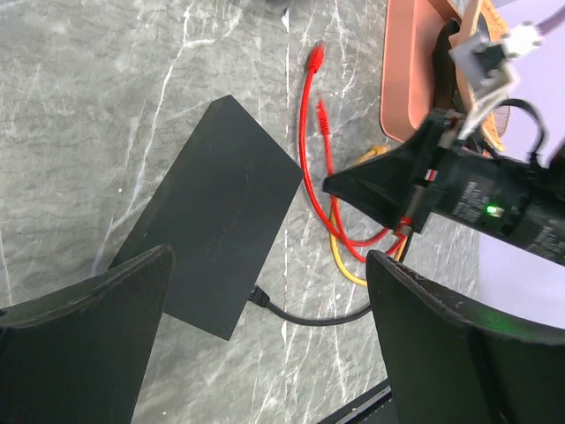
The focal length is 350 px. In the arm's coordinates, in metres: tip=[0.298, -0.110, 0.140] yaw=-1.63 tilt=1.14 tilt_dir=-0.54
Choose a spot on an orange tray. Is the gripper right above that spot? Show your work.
Orange tray: at (415, 21)
Where the gripper would land: (144, 245)
Offset right in the image ≈ 0.321 m
Offset up in the image ≈ 0.285 m
Image right, in the arm's axes = (cos(yaw), sin(yaw)) = (cos(-1.63), sin(-1.63)) = (-0.059, -0.998)
Image up, in the arm's axes = (-sin(yaw), cos(yaw)) = (0.998, -0.059)
Move = offset right * image right + offset up * image up = 0.321 * (-0.059, -0.998) + 0.285 * (0.998, -0.059) = (0.265, -0.337) m
Target = tip + move = (0.298, -0.110) + (0.265, -0.337) = (0.563, -0.447) m
Length of the move = sqrt(0.265^2 + (-0.337)^2) = 0.429 m
Lined up (within 0.02 m)? 0.429 >= 0.02, so no
